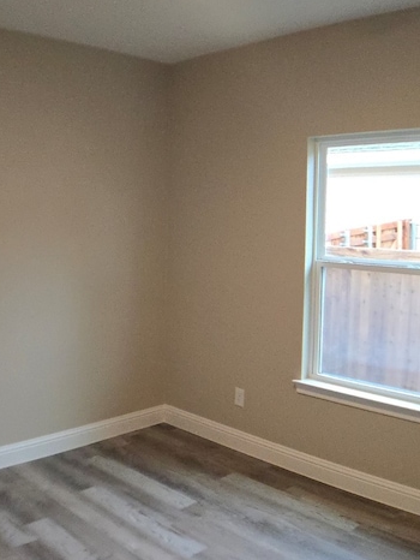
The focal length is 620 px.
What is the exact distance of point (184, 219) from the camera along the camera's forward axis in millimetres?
4393

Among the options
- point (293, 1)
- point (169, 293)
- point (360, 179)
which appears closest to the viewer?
point (293, 1)

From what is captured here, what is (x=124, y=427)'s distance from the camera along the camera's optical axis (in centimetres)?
436

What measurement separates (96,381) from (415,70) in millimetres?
2719

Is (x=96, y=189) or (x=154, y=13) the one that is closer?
(x=154, y=13)

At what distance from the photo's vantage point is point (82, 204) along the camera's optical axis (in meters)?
4.00

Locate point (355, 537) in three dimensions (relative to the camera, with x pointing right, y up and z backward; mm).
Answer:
(689, -1220, -3059)

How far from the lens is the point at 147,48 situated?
3936mm

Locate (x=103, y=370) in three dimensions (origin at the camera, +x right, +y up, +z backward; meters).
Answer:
(-0.73, -0.61, -4.23)

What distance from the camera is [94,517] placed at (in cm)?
316

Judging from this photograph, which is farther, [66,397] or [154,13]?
[66,397]

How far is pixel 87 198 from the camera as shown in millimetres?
4014

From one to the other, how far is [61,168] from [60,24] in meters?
0.88

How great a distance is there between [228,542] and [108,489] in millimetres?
818

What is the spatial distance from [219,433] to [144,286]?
1127 mm

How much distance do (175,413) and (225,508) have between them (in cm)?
130

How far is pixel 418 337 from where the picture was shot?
11.0ft

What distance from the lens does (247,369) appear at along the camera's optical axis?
4039 mm

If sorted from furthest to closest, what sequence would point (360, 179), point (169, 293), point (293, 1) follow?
point (169, 293) → point (360, 179) → point (293, 1)

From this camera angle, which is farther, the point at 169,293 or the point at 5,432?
the point at 169,293

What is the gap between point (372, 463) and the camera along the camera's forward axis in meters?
3.45

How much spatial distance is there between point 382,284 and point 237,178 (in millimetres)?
1157

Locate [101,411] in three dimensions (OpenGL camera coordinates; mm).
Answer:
(-743, -889, -4241)
